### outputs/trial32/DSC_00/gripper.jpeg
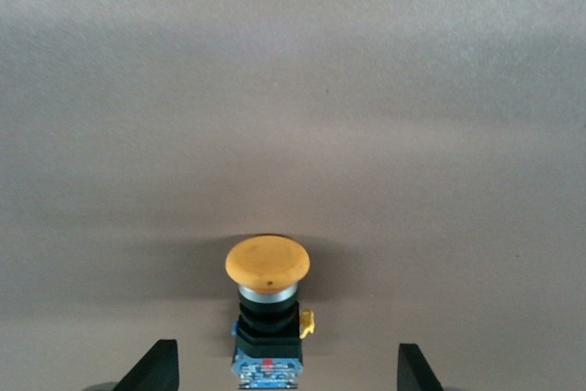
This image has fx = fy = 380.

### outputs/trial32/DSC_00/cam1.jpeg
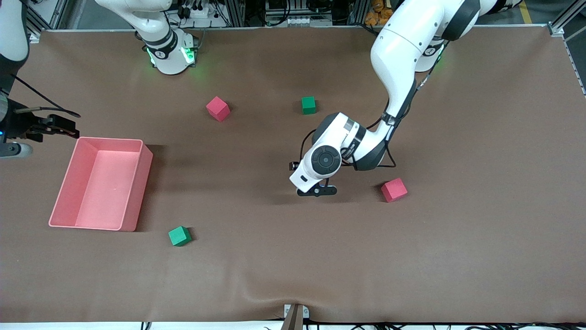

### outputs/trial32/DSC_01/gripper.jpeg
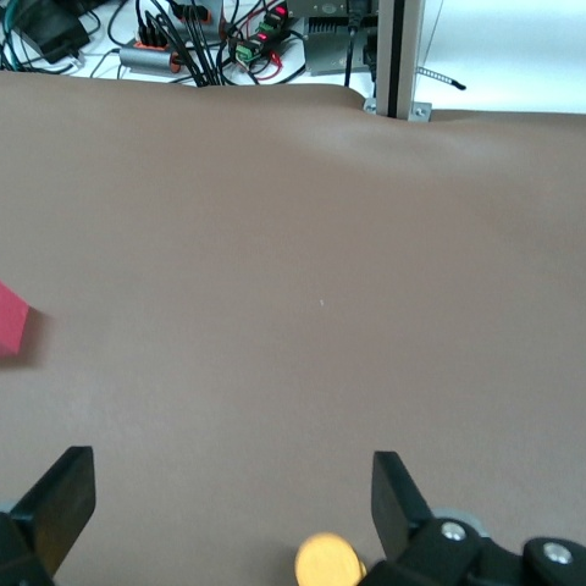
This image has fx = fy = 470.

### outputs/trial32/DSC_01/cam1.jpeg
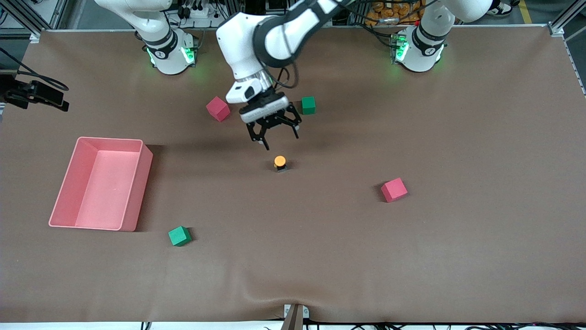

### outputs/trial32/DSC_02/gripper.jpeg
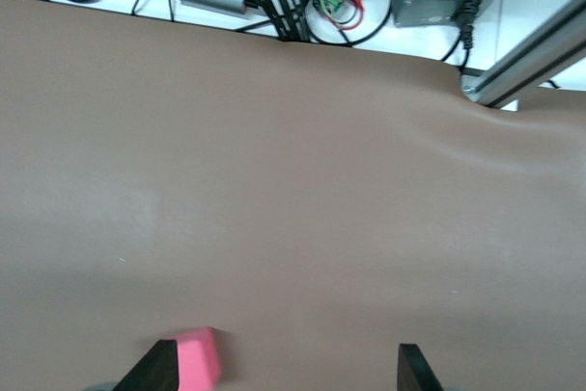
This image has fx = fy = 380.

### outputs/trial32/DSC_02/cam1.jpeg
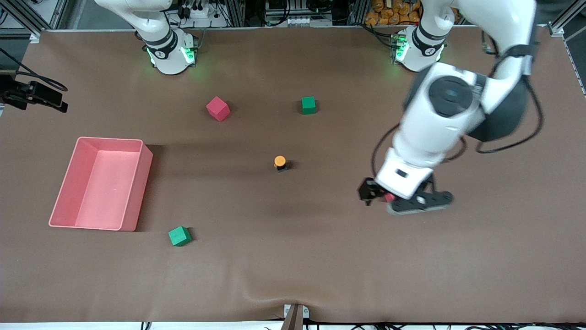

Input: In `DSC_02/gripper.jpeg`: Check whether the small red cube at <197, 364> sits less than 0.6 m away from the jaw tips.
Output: yes
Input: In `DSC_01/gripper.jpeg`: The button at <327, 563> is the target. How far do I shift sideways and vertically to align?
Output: The alignment correction needed for the button at <327, 563> in the gripper frame is 0.048 m to the right and 0.107 m down.
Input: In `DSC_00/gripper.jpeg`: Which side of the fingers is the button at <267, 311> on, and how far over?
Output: The side-to-side move that centers the gripper on the button at <267, 311> is 0.011 m to the left.
